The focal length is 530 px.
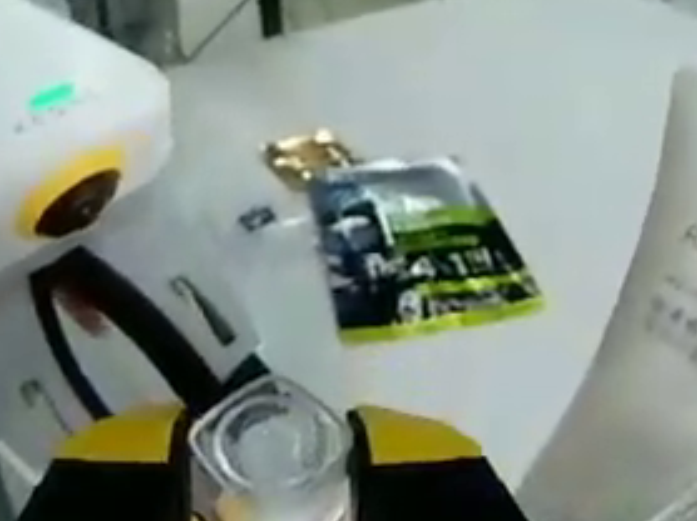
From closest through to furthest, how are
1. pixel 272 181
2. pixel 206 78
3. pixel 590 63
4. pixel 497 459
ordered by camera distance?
1. pixel 497 459
2. pixel 272 181
3. pixel 206 78
4. pixel 590 63

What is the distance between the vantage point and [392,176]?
38.1 cm

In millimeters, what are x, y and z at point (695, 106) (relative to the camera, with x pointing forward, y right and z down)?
(82, 67, -25)

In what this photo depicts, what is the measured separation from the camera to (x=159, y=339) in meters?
0.152

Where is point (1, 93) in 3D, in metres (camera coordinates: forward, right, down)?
(0.077, -0.062, -0.028)

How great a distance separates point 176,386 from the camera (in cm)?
15.7

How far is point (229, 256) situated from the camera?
321 millimetres

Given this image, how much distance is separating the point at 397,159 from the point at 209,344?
0.915 feet

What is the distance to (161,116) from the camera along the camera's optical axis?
4.13 inches

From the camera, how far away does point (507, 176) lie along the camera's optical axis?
0.389m

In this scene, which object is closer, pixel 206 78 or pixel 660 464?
pixel 660 464

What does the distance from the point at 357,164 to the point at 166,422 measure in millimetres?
315

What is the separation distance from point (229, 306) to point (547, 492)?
0.120 metres

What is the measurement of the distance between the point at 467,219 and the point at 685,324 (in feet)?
0.825

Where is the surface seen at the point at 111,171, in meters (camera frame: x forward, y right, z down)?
(0.099, -0.048, -0.017)

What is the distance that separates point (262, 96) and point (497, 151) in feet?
0.748

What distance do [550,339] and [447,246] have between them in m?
0.088

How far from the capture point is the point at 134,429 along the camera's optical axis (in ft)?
0.326

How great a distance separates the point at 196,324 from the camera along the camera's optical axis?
0.158 metres

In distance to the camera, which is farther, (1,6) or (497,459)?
(497,459)

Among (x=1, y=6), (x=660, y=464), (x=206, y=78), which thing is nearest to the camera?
(x=1, y=6)

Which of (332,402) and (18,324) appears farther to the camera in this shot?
(332,402)

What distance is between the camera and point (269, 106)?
1.540 ft
